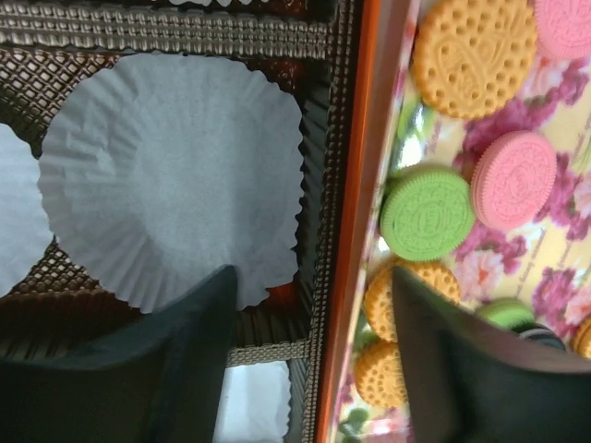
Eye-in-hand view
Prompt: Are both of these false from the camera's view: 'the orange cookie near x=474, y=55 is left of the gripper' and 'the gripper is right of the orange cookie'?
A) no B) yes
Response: B)

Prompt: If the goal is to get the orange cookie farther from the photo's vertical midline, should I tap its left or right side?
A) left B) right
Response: A)

